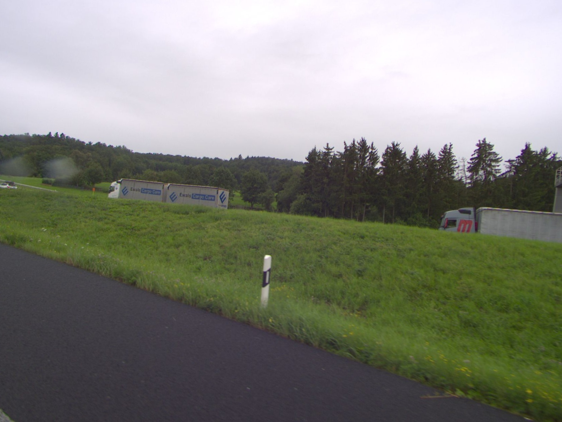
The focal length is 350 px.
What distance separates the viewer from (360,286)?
850 cm

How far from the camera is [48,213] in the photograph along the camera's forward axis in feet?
55.2

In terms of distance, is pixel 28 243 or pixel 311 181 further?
pixel 311 181

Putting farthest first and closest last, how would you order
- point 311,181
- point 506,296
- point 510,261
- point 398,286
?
point 311,181, point 510,261, point 398,286, point 506,296

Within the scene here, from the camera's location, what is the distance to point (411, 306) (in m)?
7.55

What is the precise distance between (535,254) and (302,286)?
714 cm

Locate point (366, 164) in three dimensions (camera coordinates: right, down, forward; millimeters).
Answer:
(15739, -8281, 64456)

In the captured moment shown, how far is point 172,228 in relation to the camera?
13795 mm

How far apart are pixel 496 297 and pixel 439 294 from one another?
3.69 ft

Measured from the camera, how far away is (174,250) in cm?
1117

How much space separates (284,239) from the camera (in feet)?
38.7

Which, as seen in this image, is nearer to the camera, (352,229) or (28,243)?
(28,243)

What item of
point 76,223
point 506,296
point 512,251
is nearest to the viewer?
point 506,296

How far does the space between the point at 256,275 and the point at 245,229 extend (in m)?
4.35

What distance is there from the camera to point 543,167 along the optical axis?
219 ft

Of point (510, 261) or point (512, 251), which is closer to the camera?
point (510, 261)

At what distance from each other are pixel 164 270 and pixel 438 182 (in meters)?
67.8

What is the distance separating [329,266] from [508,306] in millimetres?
4059

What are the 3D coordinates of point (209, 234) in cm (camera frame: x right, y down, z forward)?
(-259, 82, 1245)

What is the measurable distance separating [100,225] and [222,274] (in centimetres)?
788

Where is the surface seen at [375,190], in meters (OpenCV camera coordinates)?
(17.18, -3.62, 63.97)

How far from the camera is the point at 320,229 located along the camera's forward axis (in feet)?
43.9

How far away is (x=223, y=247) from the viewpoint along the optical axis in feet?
37.0
